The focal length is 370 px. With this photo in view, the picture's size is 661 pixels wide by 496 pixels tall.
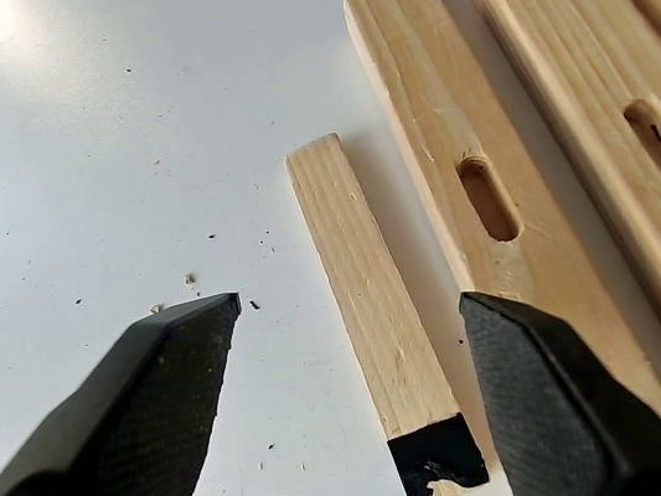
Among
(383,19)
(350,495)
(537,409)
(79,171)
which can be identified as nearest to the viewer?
(537,409)

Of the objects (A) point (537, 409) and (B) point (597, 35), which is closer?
(A) point (537, 409)

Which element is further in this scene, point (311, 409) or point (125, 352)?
point (311, 409)

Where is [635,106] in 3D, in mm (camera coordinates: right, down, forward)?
(96, -44, 119)

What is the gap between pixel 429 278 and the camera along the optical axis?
135 millimetres

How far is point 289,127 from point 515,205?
101mm

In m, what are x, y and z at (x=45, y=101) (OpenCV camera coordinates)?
(-0.159, -0.081, 0.221)

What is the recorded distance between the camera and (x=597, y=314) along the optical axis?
10.3 cm

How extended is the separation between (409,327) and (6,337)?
18.0cm

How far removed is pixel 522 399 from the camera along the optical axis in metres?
0.067

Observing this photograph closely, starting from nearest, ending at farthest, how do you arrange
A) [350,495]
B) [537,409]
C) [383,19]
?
[537,409]
[350,495]
[383,19]

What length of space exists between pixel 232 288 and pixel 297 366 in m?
0.042

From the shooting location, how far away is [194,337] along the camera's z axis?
0.248 feet

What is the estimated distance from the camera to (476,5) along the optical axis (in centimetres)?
16.9

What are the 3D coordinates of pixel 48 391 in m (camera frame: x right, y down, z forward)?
(-0.118, 0.060, 0.156)

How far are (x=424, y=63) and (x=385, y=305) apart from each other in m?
0.091

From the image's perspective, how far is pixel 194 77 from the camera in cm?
19.8

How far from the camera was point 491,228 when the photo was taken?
12.1 centimetres

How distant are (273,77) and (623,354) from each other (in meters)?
0.174

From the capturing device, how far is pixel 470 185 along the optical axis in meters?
0.129

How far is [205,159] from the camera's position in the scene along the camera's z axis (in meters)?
0.178

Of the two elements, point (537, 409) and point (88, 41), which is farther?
point (88, 41)

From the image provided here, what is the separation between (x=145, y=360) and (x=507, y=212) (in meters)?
0.111
